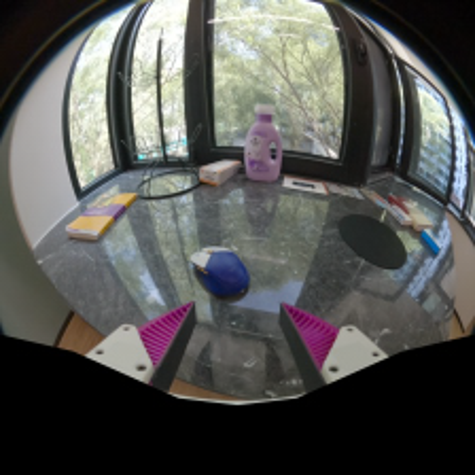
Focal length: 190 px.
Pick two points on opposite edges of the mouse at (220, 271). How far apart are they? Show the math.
Actual span ≈ 6.9 cm
Opposite edges: (201, 281), (241, 261)
Span in the image = √((241 - 201)² + (281 - 261)²) = 45 px
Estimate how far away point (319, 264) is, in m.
0.32
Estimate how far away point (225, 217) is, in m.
0.44
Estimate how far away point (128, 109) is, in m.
0.65
